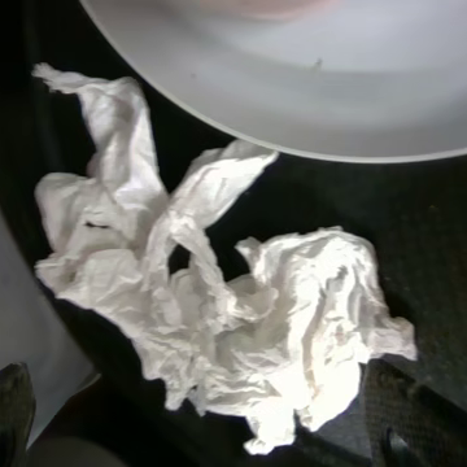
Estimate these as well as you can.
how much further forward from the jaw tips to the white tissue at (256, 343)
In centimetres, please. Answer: Around 3 centimetres to go.
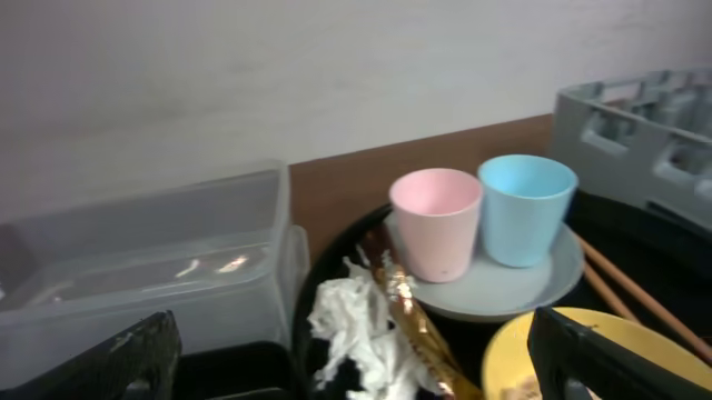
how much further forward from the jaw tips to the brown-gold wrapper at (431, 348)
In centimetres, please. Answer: Around 10 centimetres to go.
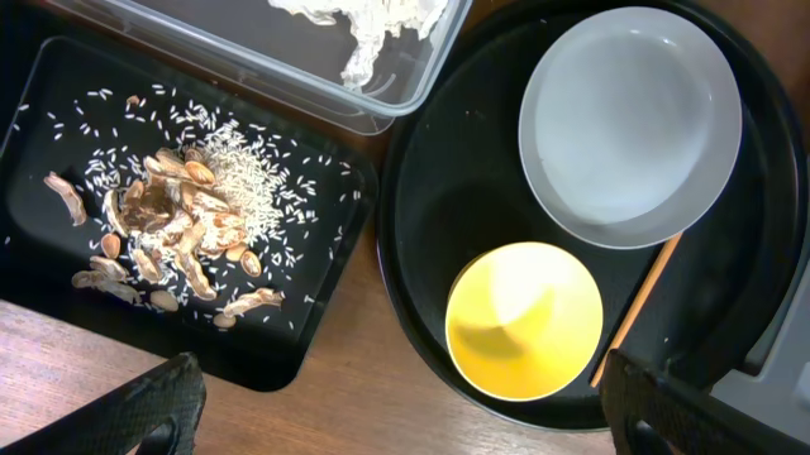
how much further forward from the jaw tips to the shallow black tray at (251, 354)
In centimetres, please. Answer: Around 18 centimetres to go.
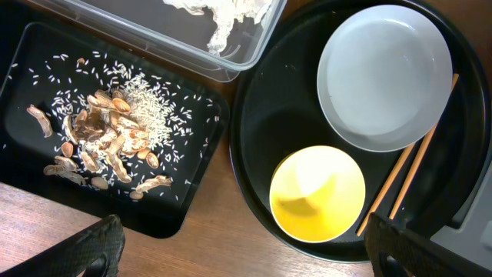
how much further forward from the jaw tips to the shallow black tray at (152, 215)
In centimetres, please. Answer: Around 18 centimetres to go.
